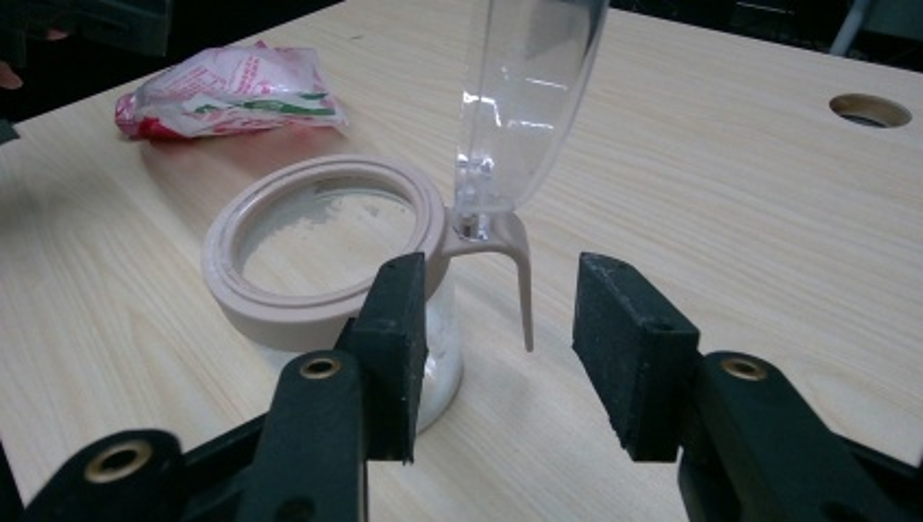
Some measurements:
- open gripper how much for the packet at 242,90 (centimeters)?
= 6.6
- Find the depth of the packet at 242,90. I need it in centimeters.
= 33.9
